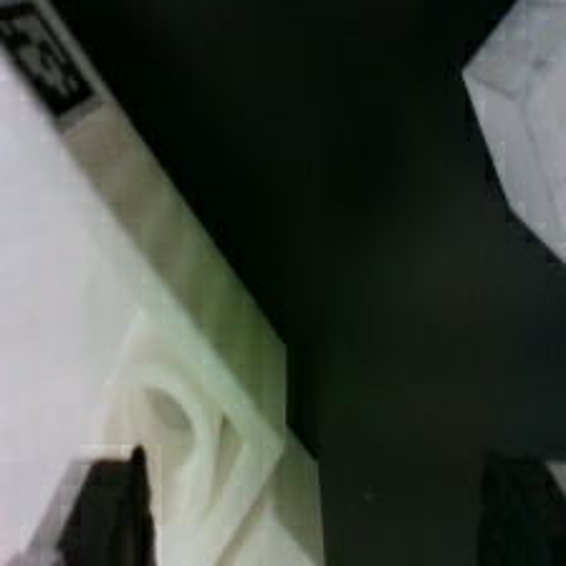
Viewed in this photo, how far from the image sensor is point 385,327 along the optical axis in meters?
0.133

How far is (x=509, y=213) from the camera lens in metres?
0.125

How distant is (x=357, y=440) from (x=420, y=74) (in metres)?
0.073

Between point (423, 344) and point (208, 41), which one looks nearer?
point (208, 41)

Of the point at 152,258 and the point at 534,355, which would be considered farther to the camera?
the point at 534,355

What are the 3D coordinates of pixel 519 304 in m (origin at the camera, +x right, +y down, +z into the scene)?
(0.076, 0.005, 0.132)

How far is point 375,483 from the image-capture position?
0.147 m

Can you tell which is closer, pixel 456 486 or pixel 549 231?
pixel 549 231

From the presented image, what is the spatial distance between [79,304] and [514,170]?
0.428 ft

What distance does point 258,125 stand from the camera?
118mm

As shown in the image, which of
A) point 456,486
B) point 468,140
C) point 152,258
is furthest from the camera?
point 456,486

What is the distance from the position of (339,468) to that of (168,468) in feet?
0.197

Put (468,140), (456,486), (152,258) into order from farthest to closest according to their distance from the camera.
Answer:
(456,486)
(468,140)
(152,258)

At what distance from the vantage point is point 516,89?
89mm

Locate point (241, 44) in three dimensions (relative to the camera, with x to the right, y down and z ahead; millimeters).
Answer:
(-13, -37, 113)

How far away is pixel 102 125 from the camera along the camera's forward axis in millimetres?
107

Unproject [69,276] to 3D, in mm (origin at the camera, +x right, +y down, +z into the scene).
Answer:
(-69, 0, 126)

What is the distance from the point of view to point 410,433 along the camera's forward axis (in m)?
0.142

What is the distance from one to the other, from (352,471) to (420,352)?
0.114 feet

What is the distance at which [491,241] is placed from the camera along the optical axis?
127mm

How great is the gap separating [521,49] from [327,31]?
4.8 centimetres

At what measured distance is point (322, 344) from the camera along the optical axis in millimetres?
134

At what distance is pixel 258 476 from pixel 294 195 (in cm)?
4.8
